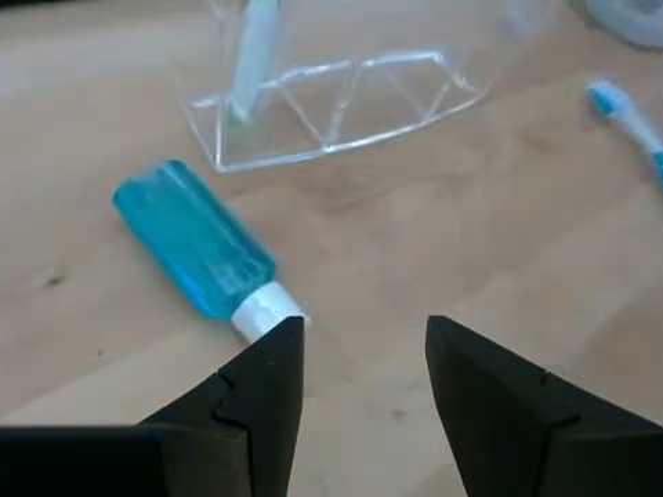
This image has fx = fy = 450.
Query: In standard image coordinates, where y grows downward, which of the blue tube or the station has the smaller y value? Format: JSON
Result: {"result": "the station"}
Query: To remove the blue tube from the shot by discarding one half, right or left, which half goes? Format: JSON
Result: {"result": "left"}
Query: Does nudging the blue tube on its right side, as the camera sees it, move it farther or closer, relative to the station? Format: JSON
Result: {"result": "farther"}
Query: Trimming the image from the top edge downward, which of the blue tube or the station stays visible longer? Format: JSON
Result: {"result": "the blue tube"}
